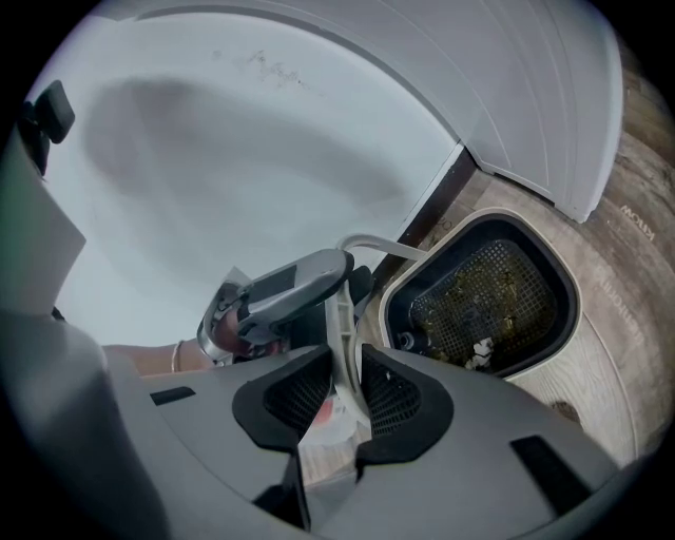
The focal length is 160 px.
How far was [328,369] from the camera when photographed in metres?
0.095

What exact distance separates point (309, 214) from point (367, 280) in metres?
0.242

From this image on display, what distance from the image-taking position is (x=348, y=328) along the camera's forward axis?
0.103 metres

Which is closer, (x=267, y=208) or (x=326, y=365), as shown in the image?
(x=326, y=365)

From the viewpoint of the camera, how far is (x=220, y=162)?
198 millimetres

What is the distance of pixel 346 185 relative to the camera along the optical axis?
0.284 m

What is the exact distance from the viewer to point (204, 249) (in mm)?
290

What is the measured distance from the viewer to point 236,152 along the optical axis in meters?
0.196

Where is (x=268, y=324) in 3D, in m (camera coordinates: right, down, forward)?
(-0.053, 0.040, 0.105)

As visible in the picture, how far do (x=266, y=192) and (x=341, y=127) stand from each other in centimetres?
17.1

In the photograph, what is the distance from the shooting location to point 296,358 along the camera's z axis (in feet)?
0.270

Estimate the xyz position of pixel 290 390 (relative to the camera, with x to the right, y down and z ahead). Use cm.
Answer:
(-2.5, 5.9, 6.4)

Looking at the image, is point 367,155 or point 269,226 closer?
point 367,155

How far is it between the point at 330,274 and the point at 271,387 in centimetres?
6.2

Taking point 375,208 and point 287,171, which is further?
point 375,208

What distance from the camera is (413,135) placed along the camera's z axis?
0.235 m

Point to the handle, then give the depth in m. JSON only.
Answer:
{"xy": [343, 339], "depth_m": 0.100}

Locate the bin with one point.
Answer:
(485,301)

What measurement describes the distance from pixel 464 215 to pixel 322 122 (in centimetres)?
36.2
